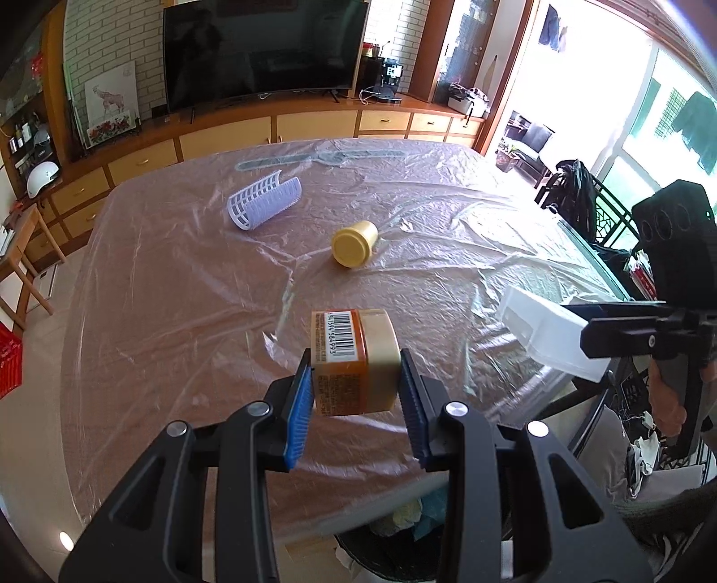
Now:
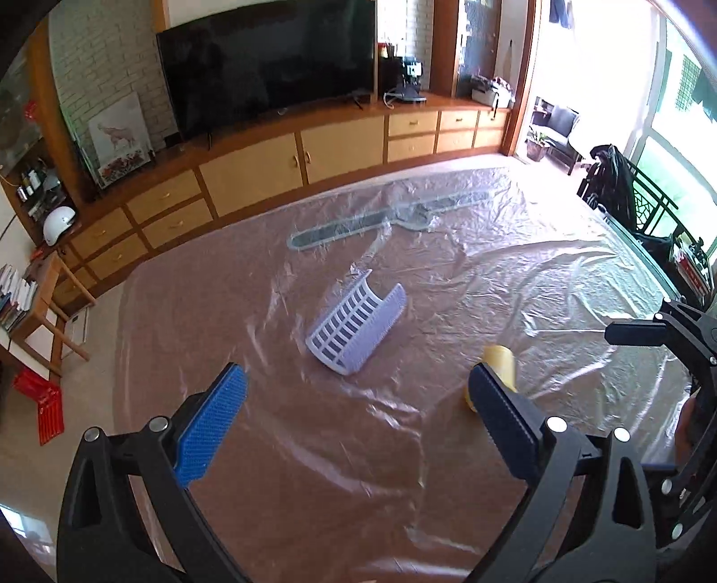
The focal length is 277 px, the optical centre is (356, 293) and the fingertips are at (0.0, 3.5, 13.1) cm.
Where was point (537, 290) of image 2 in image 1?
[422, 209]
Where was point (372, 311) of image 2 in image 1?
[273, 190]
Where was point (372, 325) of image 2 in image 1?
[271, 199]
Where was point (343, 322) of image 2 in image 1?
[252, 193]
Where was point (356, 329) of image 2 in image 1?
[259, 197]
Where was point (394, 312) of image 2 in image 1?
[292, 198]
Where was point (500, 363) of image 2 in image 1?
[362, 229]
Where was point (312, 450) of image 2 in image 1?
[213, 276]
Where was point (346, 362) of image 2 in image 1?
[248, 221]
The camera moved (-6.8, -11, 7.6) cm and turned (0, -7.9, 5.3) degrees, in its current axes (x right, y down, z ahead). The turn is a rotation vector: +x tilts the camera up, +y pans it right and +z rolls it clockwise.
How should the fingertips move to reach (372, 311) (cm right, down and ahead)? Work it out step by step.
Same point in image 1: (273, 190)
Lens distortion: too large to triangulate
Depth by eye ≈ 18.9 cm
Right of the camera = (x − centre x) × depth / focal length = (372 − 356) × 18.9 / 277 = 1.1 cm
Down from the camera = (y − centre y) × depth / focal length = (311 − 293) × 18.9 / 277 = 1.2 cm
Offset = (right, down, depth) − fingertips = (1.1, 1.2, 18.9) − (0.0, 3.5, 13.1) = (1.1, -2.3, 5.8) cm
Between the fingers? no
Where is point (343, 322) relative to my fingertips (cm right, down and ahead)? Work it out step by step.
Same point in image 1: (252, 193)
Lens distortion: too large to triangulate
Depth by eye ≈ 18.3 cm
Right of the camera = (x − centre x) × depth / focal length = (343 − 356) × 18.3 / 277 = -0.9 cm
Down from the camera = (y − centre y) × depth / focal length = (322 − 293) × 18.3 / 277 = 1.9 cm
Offset = (right, down, depth) − fingertips = (-0.9, 1.9, 18.3) − (0.0, 3.5, 13.1) = (-0.9, -1.6, 5.2) cm
Between the fingers? no
